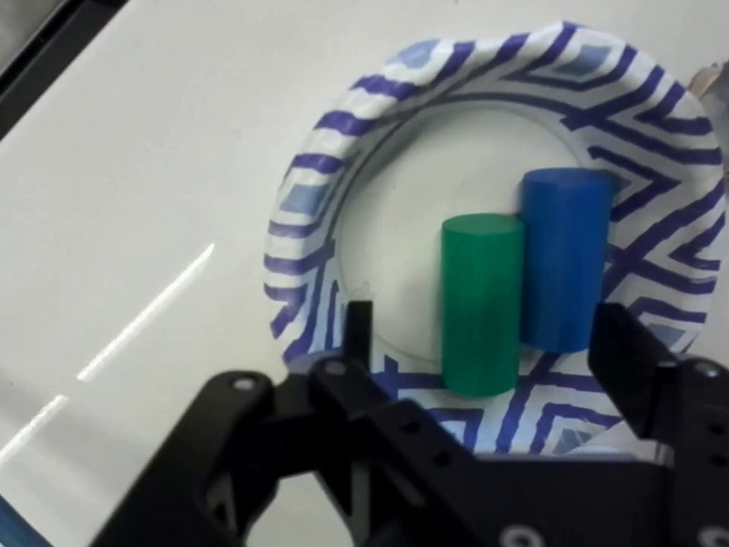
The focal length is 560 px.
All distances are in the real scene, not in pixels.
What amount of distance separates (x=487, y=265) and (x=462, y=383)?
0.156 feet

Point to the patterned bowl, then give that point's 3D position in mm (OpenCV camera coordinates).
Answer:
[414,182], at (17, -32, 193)

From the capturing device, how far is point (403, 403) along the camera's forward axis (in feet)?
0.330

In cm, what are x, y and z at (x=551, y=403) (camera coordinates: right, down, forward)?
(7.2, 5.0, 21.4)

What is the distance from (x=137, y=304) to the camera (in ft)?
0.648

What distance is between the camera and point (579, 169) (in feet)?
0.650

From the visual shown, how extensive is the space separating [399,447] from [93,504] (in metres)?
0.189

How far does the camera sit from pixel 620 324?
0.475ft

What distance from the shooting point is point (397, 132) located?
0.186m

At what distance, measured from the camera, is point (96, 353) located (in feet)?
0.662

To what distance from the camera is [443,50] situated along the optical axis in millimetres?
147

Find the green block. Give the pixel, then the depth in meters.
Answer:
[482,304], 0.191 meters

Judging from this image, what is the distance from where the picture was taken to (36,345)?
198mm

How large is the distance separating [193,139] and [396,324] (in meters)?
0.097

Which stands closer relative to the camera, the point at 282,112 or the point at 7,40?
the point at 282,112

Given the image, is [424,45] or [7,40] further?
[7,40]

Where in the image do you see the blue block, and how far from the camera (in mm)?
(566, 259), 188 mm

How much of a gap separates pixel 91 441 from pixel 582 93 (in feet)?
0.697

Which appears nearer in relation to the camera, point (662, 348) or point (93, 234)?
point (662, 348)

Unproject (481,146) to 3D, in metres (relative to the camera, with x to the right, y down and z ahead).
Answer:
(0.040, -0.044, 0.192)
